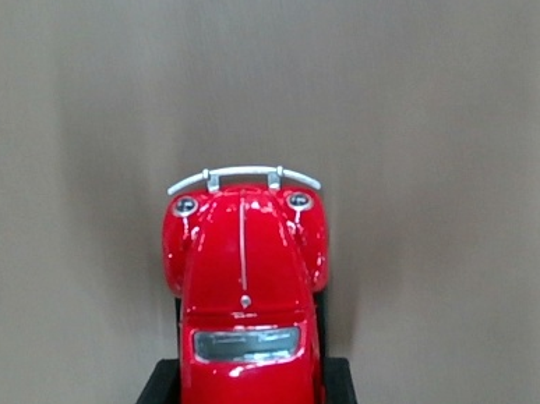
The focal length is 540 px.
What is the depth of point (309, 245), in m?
0.151
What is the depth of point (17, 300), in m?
0.161
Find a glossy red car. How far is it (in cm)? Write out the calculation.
Location: (244, 244)
Endpoints: (180, 339), (320, 339)
Apparent span = 320 − 180 = 140 px
Actual span ≈ 3.6 cm
Distance from the camera = focal length × actual span ÷ apparent span = 540 × 3.6 ÷ 140 = 13.9 cm
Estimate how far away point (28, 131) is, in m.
0.157
